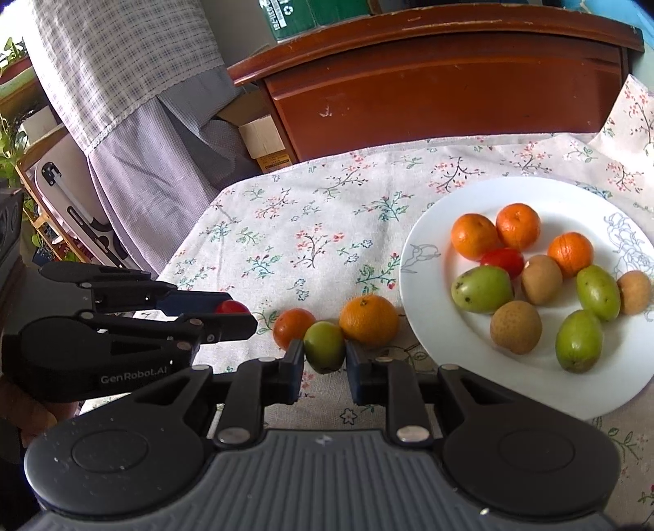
Query: Please report the distance between the lens and the green fruit located at (x=324, y=346). [mm] A rough figure will do.
Result: 140 millimetres
Query: The small orange located at (x=292, y=327) from the white plate located at (x=425, y=262), distance, in mm? A rough figure will do.
Result: 97 millimetres
Query: Report the depth value at the white plate located at (x=425, y=262). [mm] A rough figure will do.
Result: 197 millimetres
Query: Can you measure the large orange located at (x=369, y=319) to the green fruit located at (x=324, y=346), in mm? A rough figure will do.
Result: 37 millimetres
Query: Estimate the camera's range to pixel (x=495, y=267). [mm] A rough figure will do.
Result: 152 millimetres
Query: How much distance lies between pixel (x=136, y=95) and pixel (x=155, y=169), point to point, in mm? A rough figure will do.
Result: 154 millimetres
Query: Quick one: pixel (x=413, y=199) or the large orange located at (x=369, y=319), which is farther out from the camera?
Result: pixel (x=413, y=199)
